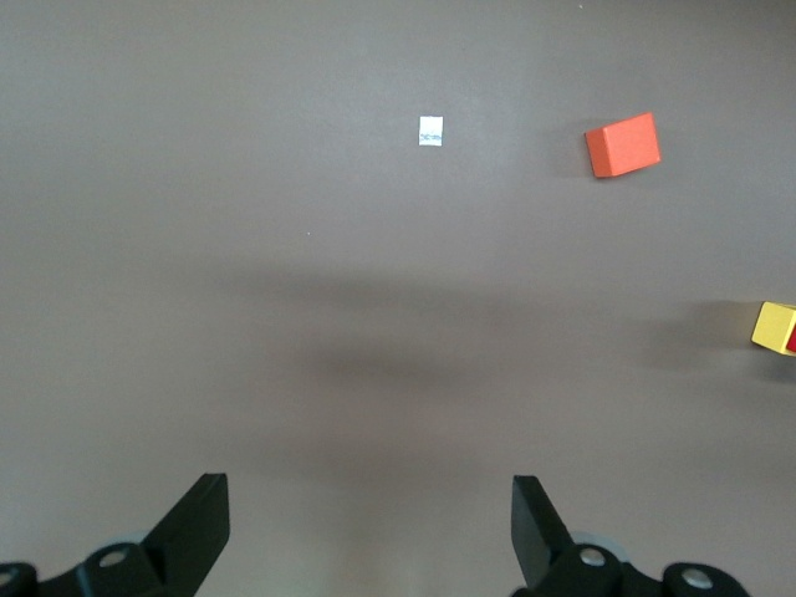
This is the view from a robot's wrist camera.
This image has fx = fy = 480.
sideways alignment to the small white label located at 430,129 (cm; positive means right) = 4
axial distance tip to the small white label located at 430,129 (cm) = 36
